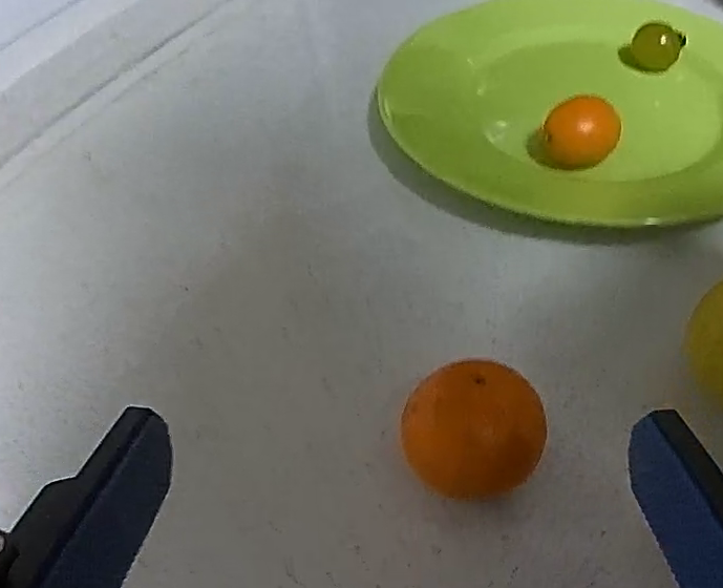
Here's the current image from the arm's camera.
1. Which is the more faraway one, the point at (514, 174) or the point at (188, 416)?
the point at (514, 174)
2. Which is the more faraway one, the point at (500, 0) or the point at (559, 429)?
the point at (500, 0)
3. Which is the more faraway one, the point at (613, 158) or the point at (604, 82)?
the point at (604, 82)
